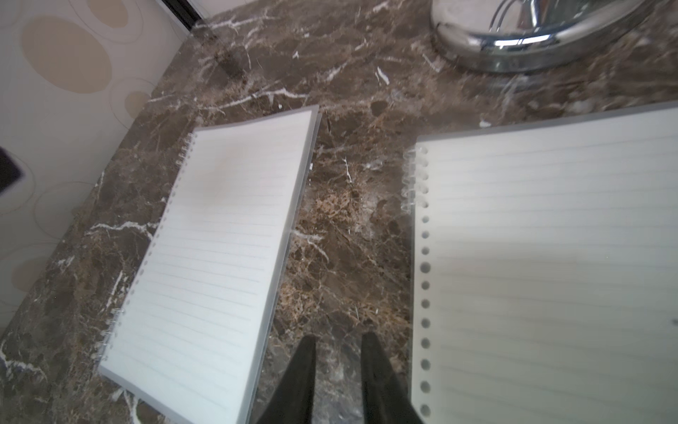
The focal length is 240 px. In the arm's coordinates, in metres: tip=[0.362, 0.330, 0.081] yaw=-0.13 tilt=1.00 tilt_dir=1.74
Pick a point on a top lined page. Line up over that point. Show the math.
Top lined page: pixel (182, 343)
Where the gripper would land: (377, 344)
Offset right in the picture ≈ -0.171 m
Offset up in the picture ≈ 0.000 m
Picture right, in the arm's axes = (cos(yaw), sin(yaw)) = (cos(-0.13), sin(-0.13)) = (0.992, -0.130)
Picture up, in the arm's axes = (-sin(yaw), cos(yaw)) = (0.130, 0.992)
Move = offset right · picture right + offset up · picture up = -0.171 · (0.992, -0.130) + 0.000 · (0.130, 0.992) = (-0.170, 0.022) m
New position = tip + move = (0.362, 0.330) + (-0.170, 0.022) = (0.192, 0.352) m
Distance to move = √((-0.170)² + 0.022²) = 0.171 m
Lined up already (within 0.02 m)? 0.171 ≥ 0.02, so no
